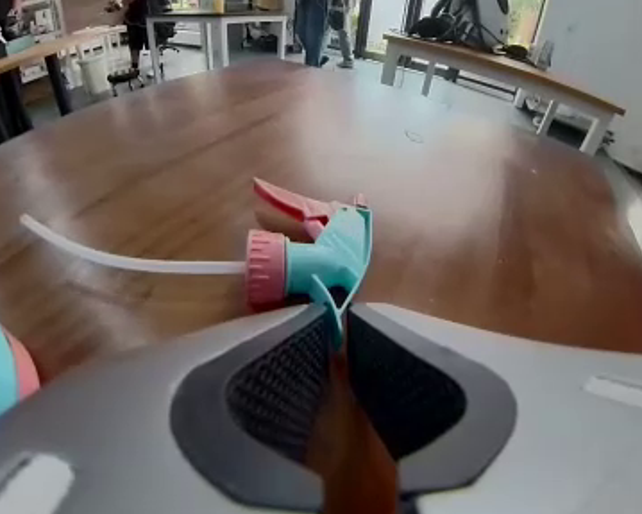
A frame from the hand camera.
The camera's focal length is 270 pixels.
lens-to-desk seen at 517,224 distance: 0.173 m
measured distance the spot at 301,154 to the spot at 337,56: 4.234 m
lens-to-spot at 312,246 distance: 0.126 m
